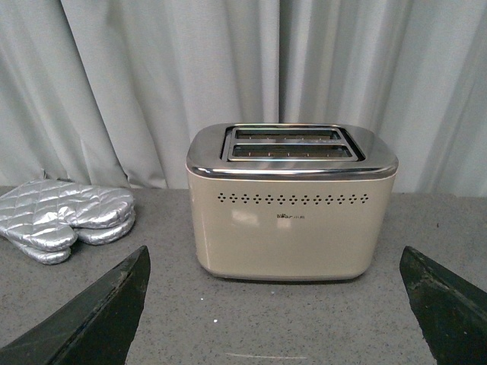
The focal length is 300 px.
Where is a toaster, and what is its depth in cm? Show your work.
Position in the image: (291, 206)
Edges: (191, 201), (387, 203)
Apparent size = sqrt((387 - 191)^2 + (203 - 201)^2) = 196 px
Real size ≈ 22.6 cm
Depth = focal length * real size / apparent size = 300 * 22.6 / 196 = 34.6 cm
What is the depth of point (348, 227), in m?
0.355
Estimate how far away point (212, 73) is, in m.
0.492
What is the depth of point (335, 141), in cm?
39.3
